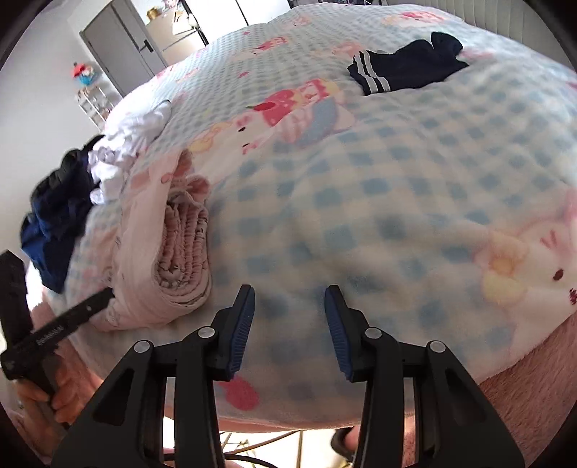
- the pink garment at column 180, row 248 camera distance: 0.13 metres
- distance the pink garment at column 180, row 248 to the bare blanket at column 397, row 187: 0.14 metres
- depth of point column 408, row 303: 0.10 metres
- range to point column 282, row 158: 0.18 metres
- distance camera to point column 211, row 142: 0.26 metres
